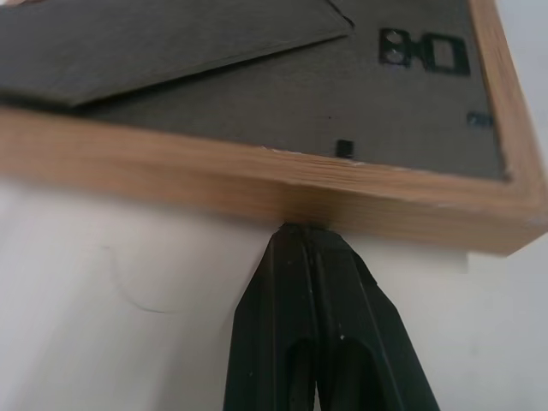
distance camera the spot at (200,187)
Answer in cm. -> around 8.7 centimeters
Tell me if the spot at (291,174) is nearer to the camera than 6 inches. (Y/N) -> Y
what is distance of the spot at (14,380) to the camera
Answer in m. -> around 0.088 meters
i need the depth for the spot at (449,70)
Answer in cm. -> around 10.6 centimeters
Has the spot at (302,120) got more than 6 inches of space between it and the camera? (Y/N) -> N
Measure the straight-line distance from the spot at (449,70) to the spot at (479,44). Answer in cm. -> around 1.5 centimeters
